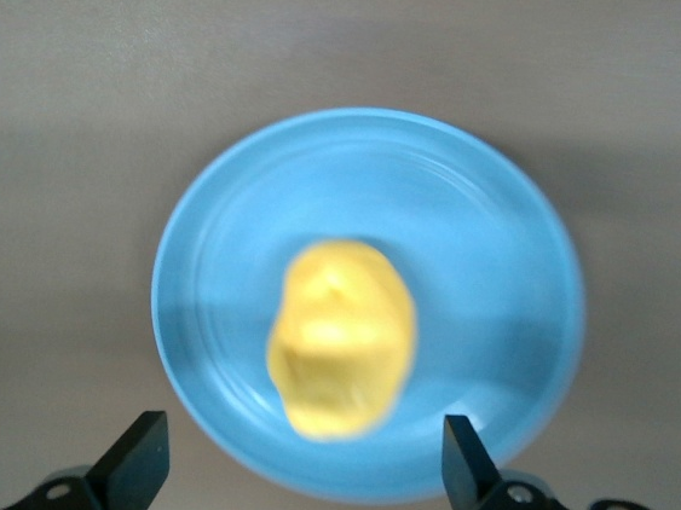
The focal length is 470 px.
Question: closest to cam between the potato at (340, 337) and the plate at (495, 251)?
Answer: The potato

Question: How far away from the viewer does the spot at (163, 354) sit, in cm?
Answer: Approximately 22.5 cm

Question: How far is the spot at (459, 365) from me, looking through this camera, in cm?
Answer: Approximately 23.7 cm

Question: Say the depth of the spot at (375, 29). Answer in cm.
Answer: Approximately 20.1 cm

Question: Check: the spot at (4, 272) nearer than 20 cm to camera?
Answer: No

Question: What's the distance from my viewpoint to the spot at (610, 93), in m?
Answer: Approximately 0.202 m

